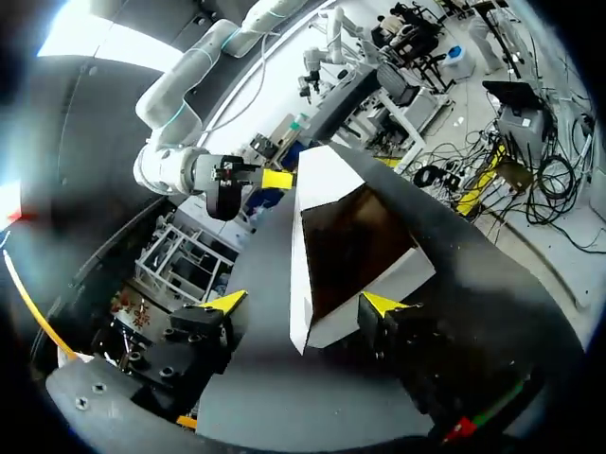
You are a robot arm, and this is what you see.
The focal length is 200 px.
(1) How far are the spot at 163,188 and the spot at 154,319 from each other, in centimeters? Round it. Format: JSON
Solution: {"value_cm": 345}
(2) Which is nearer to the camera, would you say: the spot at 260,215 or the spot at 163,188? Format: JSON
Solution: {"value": "spot at 163,188"}
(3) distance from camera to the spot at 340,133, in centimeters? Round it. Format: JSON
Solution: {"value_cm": 125}
